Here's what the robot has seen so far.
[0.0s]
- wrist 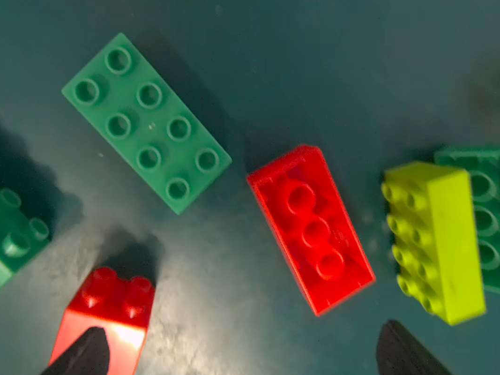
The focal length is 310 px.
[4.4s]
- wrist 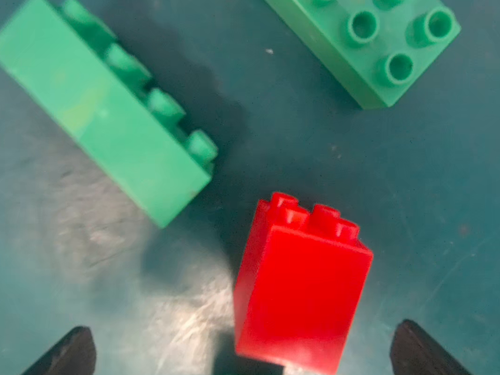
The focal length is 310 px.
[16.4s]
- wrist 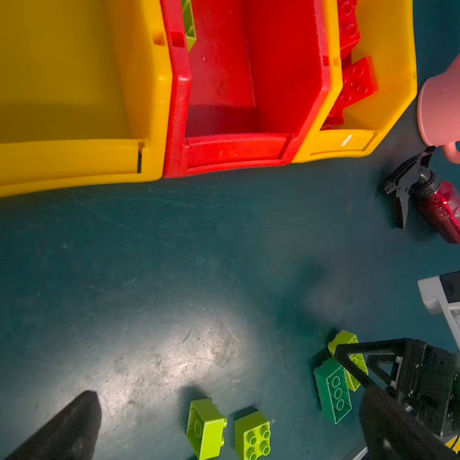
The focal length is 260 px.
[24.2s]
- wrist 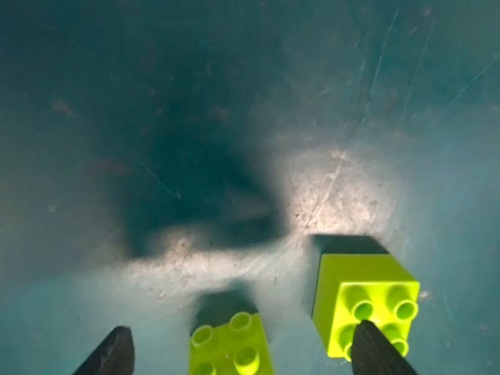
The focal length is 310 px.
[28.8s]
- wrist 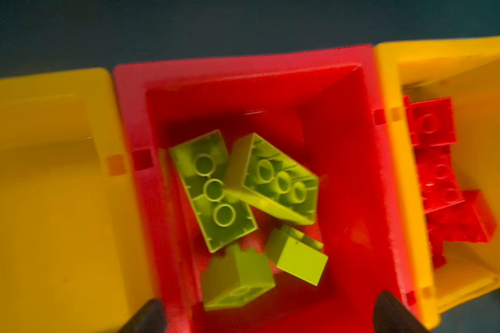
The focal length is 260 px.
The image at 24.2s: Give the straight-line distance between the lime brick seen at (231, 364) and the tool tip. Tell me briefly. About 32 millimeters from the lime brick seen at (231, 364).
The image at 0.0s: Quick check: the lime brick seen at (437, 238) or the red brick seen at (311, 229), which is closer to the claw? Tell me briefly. closer: the red brick
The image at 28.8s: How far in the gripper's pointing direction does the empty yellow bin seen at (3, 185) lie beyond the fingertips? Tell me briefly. 66 millimeters along the approach axis.
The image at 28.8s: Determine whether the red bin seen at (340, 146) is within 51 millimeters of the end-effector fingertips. No
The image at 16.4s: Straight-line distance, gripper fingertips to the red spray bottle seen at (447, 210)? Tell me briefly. roughly 442 millimeters
